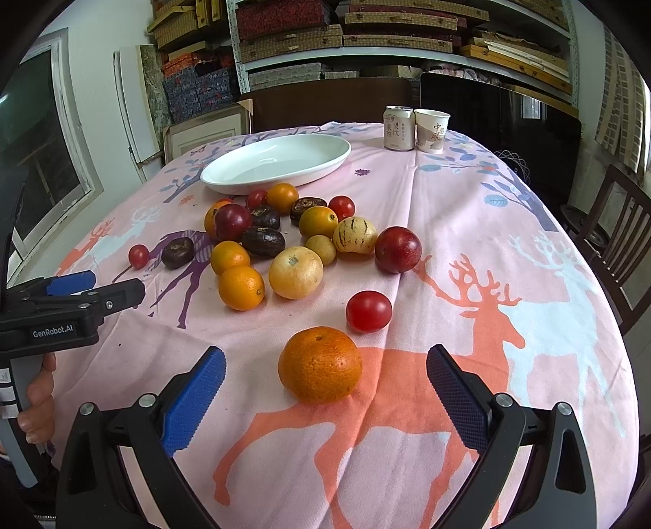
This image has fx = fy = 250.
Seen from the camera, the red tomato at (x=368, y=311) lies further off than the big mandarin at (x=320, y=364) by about 43 millimetres.
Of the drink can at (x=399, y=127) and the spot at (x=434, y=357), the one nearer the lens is the spot at (x=434, y=357).
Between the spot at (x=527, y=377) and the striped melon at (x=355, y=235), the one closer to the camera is the spot at (x=527, y=377).
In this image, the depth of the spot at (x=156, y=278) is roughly 238 millimetres.
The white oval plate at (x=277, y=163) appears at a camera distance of 422 millimetres.
